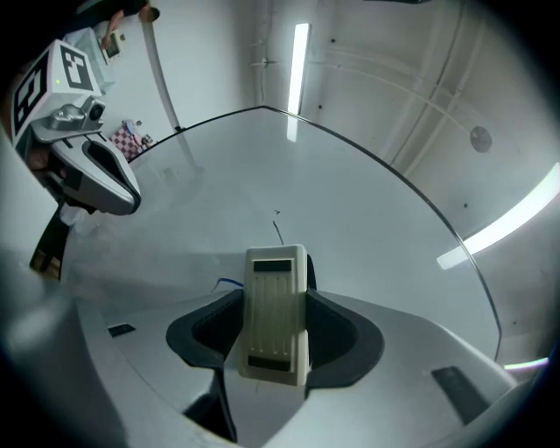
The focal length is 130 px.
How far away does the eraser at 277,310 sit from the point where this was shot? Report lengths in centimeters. about 8.9 centimetres
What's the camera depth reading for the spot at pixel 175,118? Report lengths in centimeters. about 151.6 centimetres
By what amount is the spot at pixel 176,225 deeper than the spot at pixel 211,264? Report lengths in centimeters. about 2.0 centimetres
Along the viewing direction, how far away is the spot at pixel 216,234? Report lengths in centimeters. about 14.7 centimetres
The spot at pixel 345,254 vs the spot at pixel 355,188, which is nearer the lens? the spot at pixel 345,254
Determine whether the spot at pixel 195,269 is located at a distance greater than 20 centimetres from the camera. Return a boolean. false
